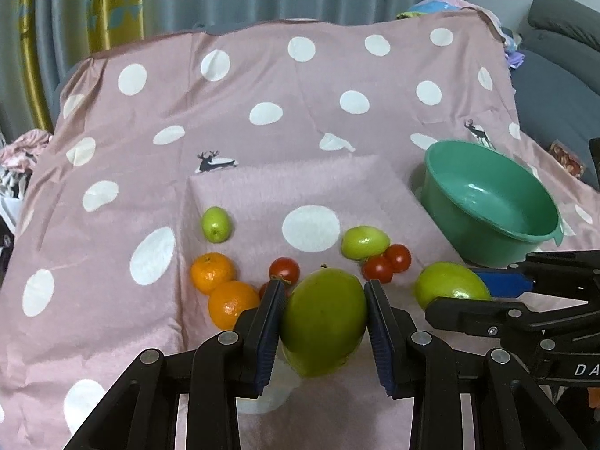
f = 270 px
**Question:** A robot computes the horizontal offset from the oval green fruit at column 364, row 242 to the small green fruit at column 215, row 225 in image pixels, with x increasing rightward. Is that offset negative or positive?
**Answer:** Negative.

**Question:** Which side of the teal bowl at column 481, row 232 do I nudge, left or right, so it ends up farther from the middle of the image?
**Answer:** Left.

